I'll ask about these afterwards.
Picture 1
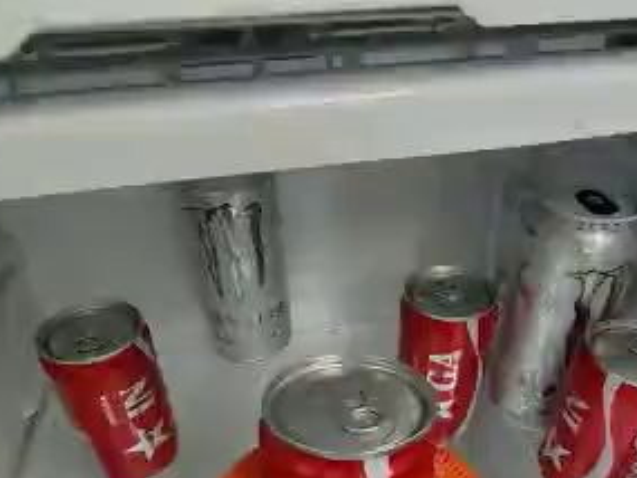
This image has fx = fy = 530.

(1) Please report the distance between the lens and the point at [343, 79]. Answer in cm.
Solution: 12.5 centimeters.
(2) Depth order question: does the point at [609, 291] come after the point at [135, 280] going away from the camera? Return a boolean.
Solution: False
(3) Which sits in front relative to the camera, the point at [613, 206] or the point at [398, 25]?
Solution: The closer one is the point at [398, 25].
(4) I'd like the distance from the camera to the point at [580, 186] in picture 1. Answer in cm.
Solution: Depth: 29.9 centimeters.
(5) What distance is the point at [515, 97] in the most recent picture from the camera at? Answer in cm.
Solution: Close to 13.0 centimeters.
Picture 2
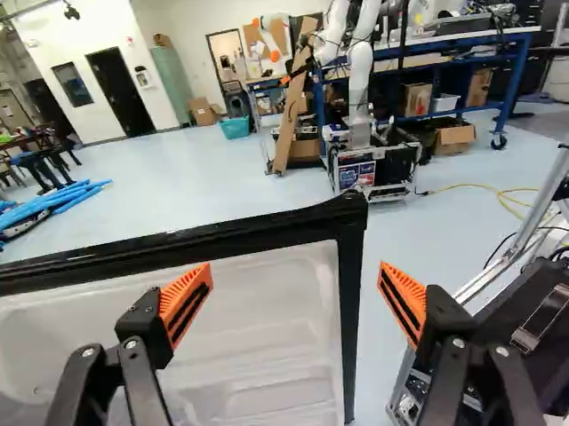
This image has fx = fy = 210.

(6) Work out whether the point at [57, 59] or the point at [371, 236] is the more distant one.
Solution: The point at [57, 59] lies farther out.
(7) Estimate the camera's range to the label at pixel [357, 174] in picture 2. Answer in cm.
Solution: Around 146.9 centimeters.
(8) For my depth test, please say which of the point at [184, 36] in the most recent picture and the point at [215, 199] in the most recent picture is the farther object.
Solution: The point at [184, 36] in the most recent picture is farther.
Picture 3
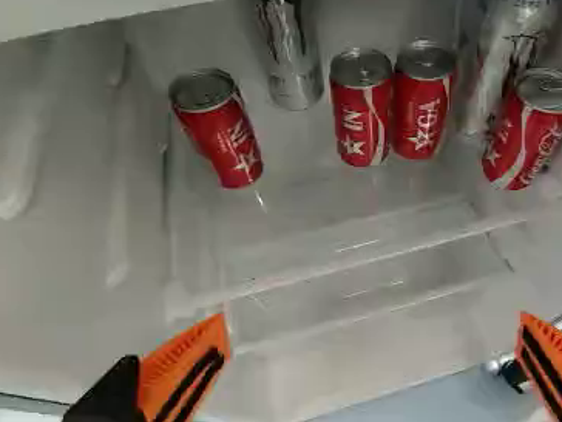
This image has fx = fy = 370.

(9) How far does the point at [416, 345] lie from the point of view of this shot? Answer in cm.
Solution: Close to 61.4 centimeters.
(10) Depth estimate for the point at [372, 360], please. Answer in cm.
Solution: Depth: 61.4 centimeters.
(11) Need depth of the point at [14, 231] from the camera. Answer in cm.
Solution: Roughly 21.7 centimeters from the viewpoint.
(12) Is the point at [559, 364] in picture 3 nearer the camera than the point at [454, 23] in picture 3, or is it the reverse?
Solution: The point at [559, 364] in picture 3 is in front.
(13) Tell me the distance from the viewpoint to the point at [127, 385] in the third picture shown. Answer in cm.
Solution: Around 13.1 centimeters.
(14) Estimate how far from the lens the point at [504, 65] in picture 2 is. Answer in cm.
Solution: Estimated at 188.6 centimeters.
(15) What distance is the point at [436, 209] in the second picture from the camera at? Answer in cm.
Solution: 147.9 centimeters.
